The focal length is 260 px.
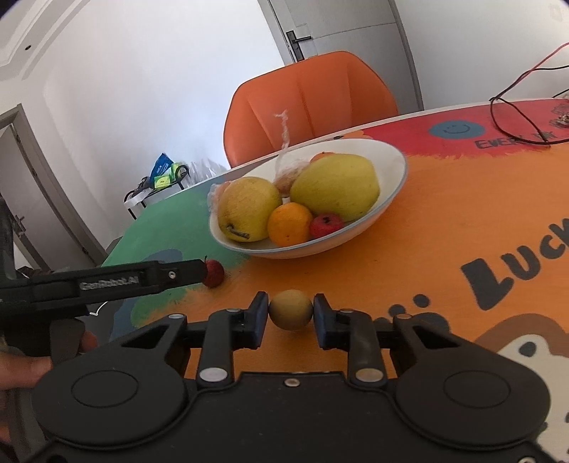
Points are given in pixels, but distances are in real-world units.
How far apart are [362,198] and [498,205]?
0.435 feet

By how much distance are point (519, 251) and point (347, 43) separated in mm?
1834

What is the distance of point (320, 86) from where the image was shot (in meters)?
0.647

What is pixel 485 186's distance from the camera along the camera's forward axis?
211 mm

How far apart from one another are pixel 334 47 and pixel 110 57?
5.758 feet

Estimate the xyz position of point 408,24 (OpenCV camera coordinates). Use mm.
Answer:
(758, -1371, 1199)

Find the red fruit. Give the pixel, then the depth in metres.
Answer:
[213, 272], 0.235 metres

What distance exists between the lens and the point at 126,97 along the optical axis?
63.28 inches

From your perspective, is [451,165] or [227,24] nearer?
[451,165]

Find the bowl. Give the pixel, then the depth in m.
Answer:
(397, 167), 0.223 m

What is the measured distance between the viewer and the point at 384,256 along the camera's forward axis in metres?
0.197

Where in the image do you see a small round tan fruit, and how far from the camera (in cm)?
(290,308), 12.3 cm

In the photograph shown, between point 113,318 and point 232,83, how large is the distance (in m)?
1.795

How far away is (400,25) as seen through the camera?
4.194ft

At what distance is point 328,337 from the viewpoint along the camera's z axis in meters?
0.093

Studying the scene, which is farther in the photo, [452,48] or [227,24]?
[227,24]

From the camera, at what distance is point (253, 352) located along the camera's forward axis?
17.0 centimetres

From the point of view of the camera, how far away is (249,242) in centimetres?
22.8

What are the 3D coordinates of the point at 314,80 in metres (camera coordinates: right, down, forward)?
(0.062, -0.428, 0.649)

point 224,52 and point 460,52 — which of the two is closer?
point 460,52
